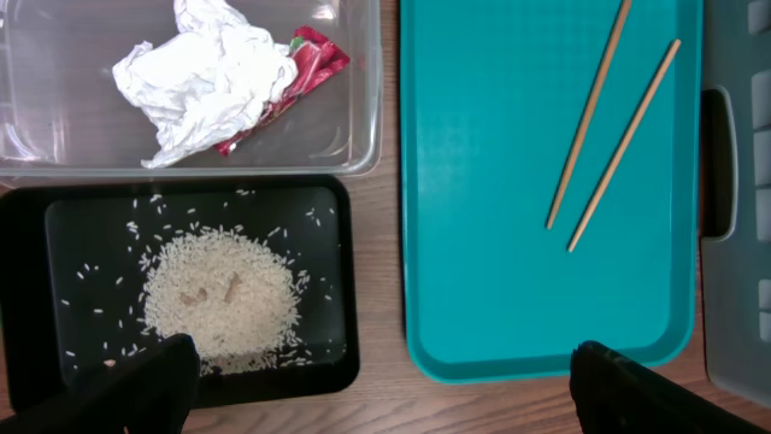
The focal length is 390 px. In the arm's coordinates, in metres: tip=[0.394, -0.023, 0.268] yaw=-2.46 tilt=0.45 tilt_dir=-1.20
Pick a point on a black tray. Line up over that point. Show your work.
Black tray: at (63, 222)
Spot straight below the gripper: (344, 245)
Error right in the image ≈ -0.240 m
Error up in the image ≈ 0.021 m
Image right, in the arm's axes = (cos(yaw), sin(yaw)) = (cos(-2.46), sin(-2.46)) = (-0.777, -0.630)
Image up, in the arm's axes = (-sin(yaw), cos(yaw)) = (0.630, -0.777)
Move = error right · image right + error up · image up = -0.240 · (-0.777, -0.630) + 0.021 · (0.630, -0.777) = (0.200, 0.135) m
Target = tip + move = (0.394, -0.023) + (0.200, 0.135) = (0.594, 0.112) m
Distance to move = √(0.200² + 0.135²) = 0.241 m
Already lined up (within 0.02 m)? 0.241 ≥ 0.02, so no
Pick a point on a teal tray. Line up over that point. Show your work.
Teal tray: at (510, 299)
Spot straight below the gripper: (344, 245)
Error right in the image ≈ 0.164 m
Error up in the image ≈ -0.055 m
Image right, in the arm's axes = (cos(yaw), sin(yaw)) = (cos(-2.46), sin(-2.46)) = (-0.777, -0.630)
Image up, in the arm's axes = (-sin(yaw), cos(yaw)) = (0.630, -0.777)
Move = error right · image right + error up · image up = 0.164 · (-0.777, -0.630) + (-0.055) · (0.630, -0.777) = (-0.162, -0.061) m
Target = tip + move = (0.394, -0.023) + (-0.162, -0.061) = (0.232, -0.084) m
Distance to move = √((-0.162)² + (-0.061)²) = 0.173 m
Already lined up (within 0.02 m)? 0.173 ≥ 0.02, so no
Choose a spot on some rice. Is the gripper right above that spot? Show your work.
Rice: at (239, 320)
Spot straight below the gripper: (344, 245)
Error right in the image ≈ -0.095 m
Error up in the image ≈ -0.067 m
Image right, in the arm's axes = (cos(yaw), sin(yaw)) = (cos(-2.46), sin(-2.46)) = (-0.777, -0.630)
Image up, in the arm's axes = (-sin(yaw), cos(yaw)) = (0.630, -0.777)
Move = error right · image right + error up · image up = -0.095 · (-0.777, -0.630) + (-0.067) · (0.630, -0.777) = (0.032, 0.112) m
Target = tip + move = (0.394, -0.023) + (0.032, 0.112) = (0.426, 0.089) m
Distance to move = √(0.032² + 0.112²) = 0.116 m
Lined up (within 0.02 m)? 0.116 ≥ 0.02, so no
